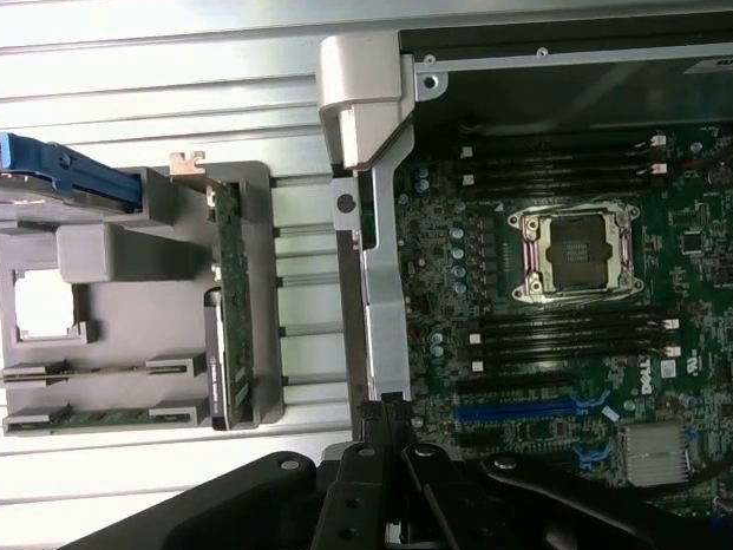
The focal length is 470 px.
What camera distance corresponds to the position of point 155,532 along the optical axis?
7.5cm

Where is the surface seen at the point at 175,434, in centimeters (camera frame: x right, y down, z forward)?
(-15.4, 12.9, 37.1)

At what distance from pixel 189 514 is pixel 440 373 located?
0.290 meters

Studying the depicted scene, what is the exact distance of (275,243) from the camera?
372 millimetres

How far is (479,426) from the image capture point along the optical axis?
357 millimetres

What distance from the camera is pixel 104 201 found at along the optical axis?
0.964ft

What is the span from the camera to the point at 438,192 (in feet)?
1.159

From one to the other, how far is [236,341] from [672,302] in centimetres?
32.8

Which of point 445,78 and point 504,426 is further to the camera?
point 504,426

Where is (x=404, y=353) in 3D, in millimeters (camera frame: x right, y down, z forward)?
(17, 34, 204)

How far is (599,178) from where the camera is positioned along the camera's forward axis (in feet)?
1.157

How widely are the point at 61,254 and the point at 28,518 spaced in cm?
28.4

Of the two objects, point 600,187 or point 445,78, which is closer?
point 445,78

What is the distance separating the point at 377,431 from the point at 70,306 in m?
0.310

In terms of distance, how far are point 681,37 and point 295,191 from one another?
25.9cm

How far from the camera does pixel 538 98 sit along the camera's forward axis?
269mm

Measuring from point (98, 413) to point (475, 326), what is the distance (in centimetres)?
29.6

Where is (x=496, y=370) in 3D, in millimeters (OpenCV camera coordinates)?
(99, 73, 355)

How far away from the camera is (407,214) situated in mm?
354

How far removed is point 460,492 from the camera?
8.8cm
